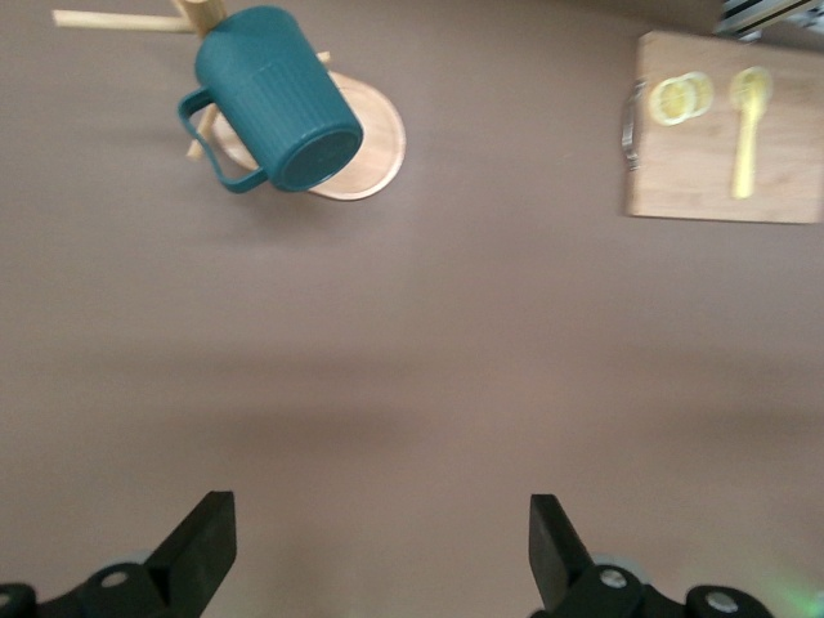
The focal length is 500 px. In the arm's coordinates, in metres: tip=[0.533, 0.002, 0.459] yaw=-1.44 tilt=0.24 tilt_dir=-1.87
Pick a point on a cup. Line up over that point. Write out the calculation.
Cup: pixel (259, 67)
Where the gripper would land: (323, 297)
Error right in the picture: about -0.042 m
Error up in the picture: about 0.190 m
Picture right, in the arm's axes = (cos(yaw), sin(yaw)) = (cos(-1.44), sin(-1.44)) = (0.130, -0.991)
Picture up, in the arm's axes = (-sin(yaw), cos(yaw)) = (0.991, 0.130)
Move = error right * picture right + error up * picture up = -0.042 * (0.130, -0.991) + 0.190 * (0.991, 0.130) = (0.183, 0.066) m
New position = tip + move = (0.533, 0.002) + (0.183, 0.066) = (0.716, 0.068) m
Length of the move = sqrt(0.183^2 + 0.066^2) = 0.195 m
Lined up before moving (within 0.02 m)? 0.195 >= 0.02, so no
